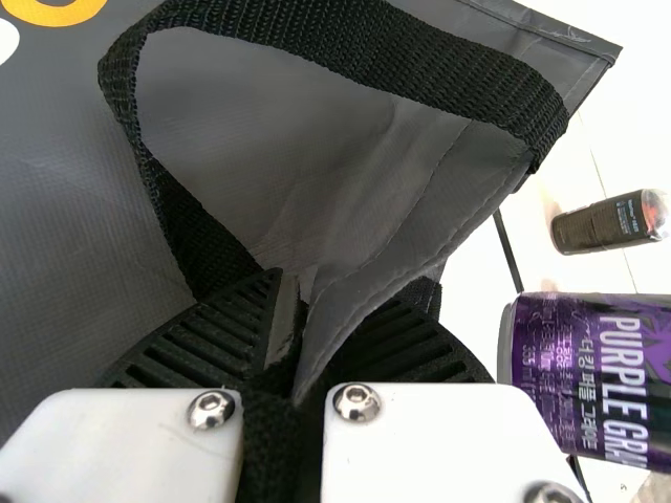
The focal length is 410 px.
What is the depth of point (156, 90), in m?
0.197
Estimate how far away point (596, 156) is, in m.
0.679
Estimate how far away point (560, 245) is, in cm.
56.1
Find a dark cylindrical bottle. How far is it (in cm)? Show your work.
Location: (603, 222)
Opposite edges: (607, 199), (616, 247)
Size in the image = √((616 - 607)² + (247 - 199)²) = 49 px
Real size ≈ 6.1 cm
Distance = focal length × real size / size in the image = 410 × 6.1 / 49 = 51.0 cm
